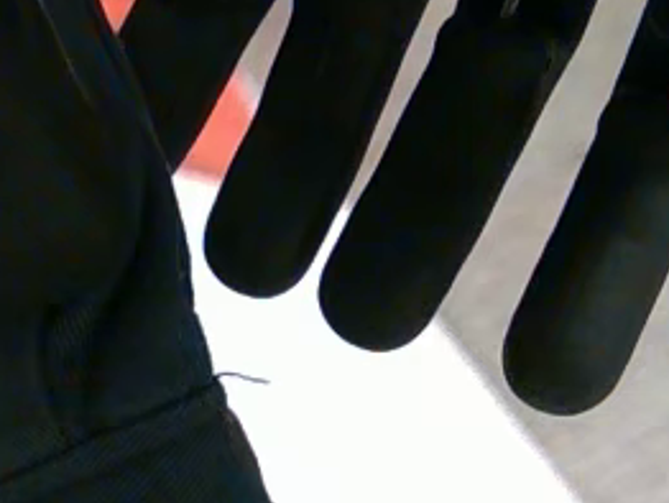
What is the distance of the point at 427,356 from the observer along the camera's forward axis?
67.2cm

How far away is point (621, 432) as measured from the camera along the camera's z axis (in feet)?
2.145

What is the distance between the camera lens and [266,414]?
0.512m

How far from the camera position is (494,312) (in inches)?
27.48

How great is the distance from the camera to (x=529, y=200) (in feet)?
2.237

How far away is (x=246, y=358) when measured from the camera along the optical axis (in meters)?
0.535
